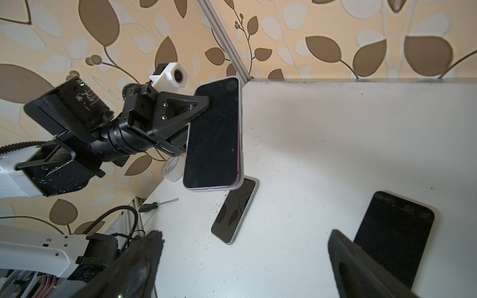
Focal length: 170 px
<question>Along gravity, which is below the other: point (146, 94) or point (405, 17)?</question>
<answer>point (405, 17)</answer>
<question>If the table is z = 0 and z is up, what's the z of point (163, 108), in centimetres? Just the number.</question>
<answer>28.1</answer>
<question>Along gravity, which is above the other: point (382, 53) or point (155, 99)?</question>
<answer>point (155, 99)</answer>
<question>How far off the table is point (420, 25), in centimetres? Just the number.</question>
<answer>9.8</answer>
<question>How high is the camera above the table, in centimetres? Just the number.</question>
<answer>33.7</answer>
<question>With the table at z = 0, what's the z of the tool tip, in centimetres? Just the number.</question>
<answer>24.9</answer>
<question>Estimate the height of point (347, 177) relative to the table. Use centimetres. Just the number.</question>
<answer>0.0</answer>
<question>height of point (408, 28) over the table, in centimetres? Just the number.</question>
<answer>9.5</answer>
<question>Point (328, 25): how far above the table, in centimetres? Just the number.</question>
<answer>13.8</answer>
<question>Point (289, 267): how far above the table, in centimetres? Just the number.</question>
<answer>0.0</answer>
